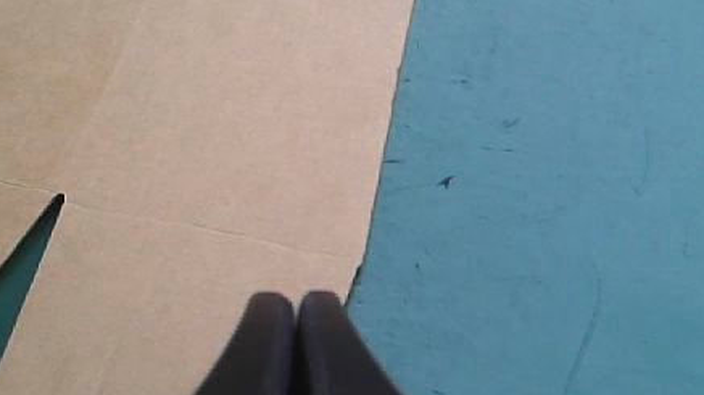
left or right the notch at column 55, row 208	Left.
end effector to the notch at column 55, row 208 axial	134 mm.
